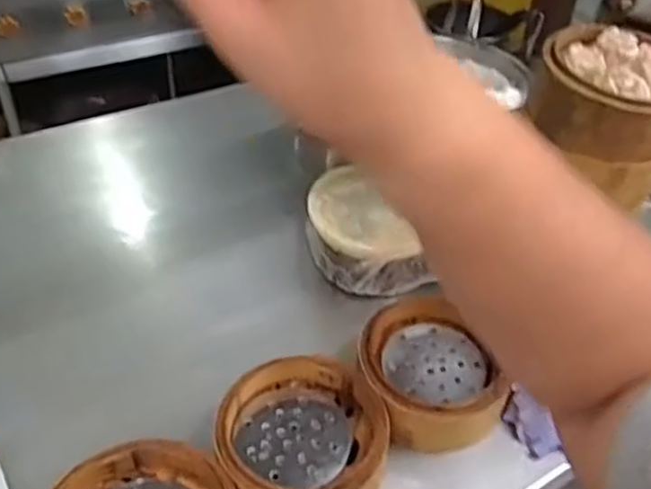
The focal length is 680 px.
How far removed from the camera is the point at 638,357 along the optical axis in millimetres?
310

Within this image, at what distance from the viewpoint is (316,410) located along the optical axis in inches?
24.33

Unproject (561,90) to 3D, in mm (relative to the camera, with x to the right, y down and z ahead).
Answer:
(209, -135, 585)

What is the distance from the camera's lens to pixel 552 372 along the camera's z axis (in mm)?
304

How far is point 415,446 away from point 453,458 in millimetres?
36

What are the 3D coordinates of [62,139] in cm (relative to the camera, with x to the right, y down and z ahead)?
(-36.5, -14.7, 95.4)

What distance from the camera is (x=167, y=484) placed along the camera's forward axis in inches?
22.19

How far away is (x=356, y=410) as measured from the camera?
0.620m

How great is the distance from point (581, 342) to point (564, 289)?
0.102 feet

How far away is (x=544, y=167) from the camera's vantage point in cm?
26.7

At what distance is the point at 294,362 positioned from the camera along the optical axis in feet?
2.030

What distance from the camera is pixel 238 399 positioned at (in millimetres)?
605

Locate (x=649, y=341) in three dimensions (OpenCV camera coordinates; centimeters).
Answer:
(15.1, 4.5, 31.0)

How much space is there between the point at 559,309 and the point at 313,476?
1.135ft

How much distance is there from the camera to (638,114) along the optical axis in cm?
55.4

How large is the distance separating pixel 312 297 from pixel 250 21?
0.594 metres
